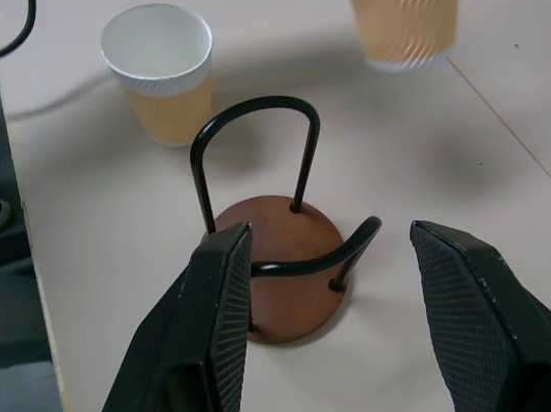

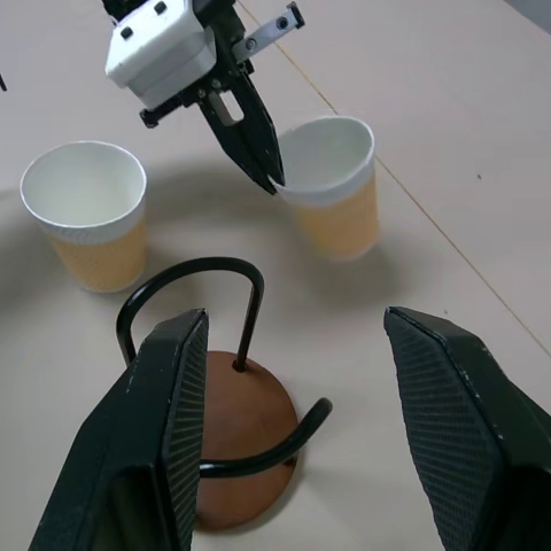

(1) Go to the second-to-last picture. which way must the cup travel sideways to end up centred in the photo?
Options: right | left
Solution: right
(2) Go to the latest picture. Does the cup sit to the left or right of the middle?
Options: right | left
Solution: left
